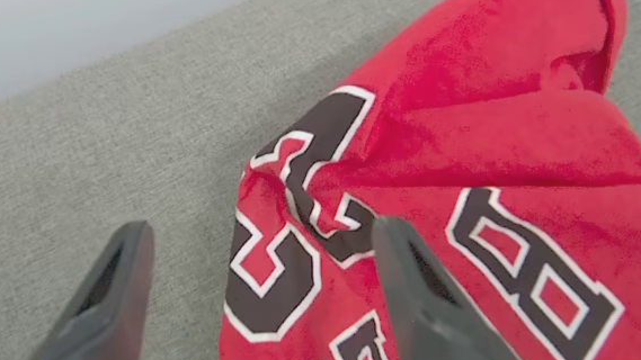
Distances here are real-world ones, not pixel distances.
The point at column 170, row 279 and the point at column 167, row 343 are 2.7 centimeters apart.
Relative to the camera, the point at column 170, row 279 sits at a depth of 24.0 centimeters.
The distance between the lens and the point at column 39, row 252 is 24.5 centimeters.
